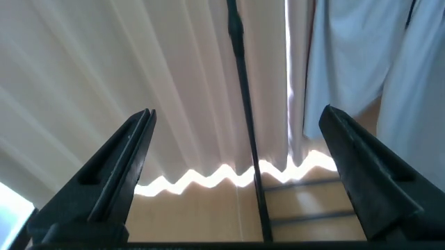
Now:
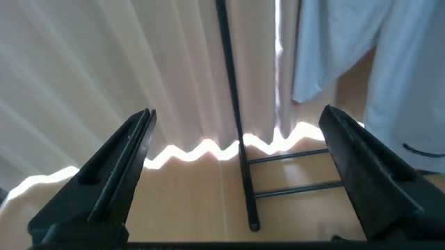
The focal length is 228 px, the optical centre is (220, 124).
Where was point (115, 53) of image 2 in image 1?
[147, 98]
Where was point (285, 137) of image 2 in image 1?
[297, 165]
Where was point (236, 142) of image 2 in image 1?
[252, 167]
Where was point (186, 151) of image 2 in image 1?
[205, 176]
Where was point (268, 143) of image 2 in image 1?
[281, 170]
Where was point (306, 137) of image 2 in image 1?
[317, 166]
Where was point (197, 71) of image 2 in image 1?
[218, 110]
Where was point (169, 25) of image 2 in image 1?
[194, 75]
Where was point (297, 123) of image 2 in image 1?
[309, 151]
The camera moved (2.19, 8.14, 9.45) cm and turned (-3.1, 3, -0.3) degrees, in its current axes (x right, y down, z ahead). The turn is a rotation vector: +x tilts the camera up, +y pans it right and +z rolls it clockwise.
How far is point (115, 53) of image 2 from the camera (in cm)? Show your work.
In image 1: (147, 98)
Lens distortion: small
With the camera's turn undone = (147, 98) rotated by (3.1, -3, 0.3) degrees = (133, 84)
Shift in y = 84 - 53 = 31 px
Pixels from centre = 84 - 124 = -40 px
Depth = (focal length * move down - pixels from centre * move ahead) / shift = (228 * 8.14 - (-40) * 9.45) / 31 = (1855.92 - (-378)) / 31 = 2233.92 / 31 = 72.1 cm
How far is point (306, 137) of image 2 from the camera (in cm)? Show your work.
In image 1: (317, 166)
Lens distortion: small
With the camera's turn undone = (317, 166) rotated by (3.1, -3, 0.3) degrees = (302, 153)
Shift in y = 153 - 137 = 16 px
Pixels from centre = 153 - 124 = 29 px
Depth = (focal length * move down - pixels from centre * move ahead) / shift = (228 * 8.14 - 29 * 9.45) / 16 = (1855.92 - 274.05) / 16 = 1581.87 / 16 = 98.9 cm
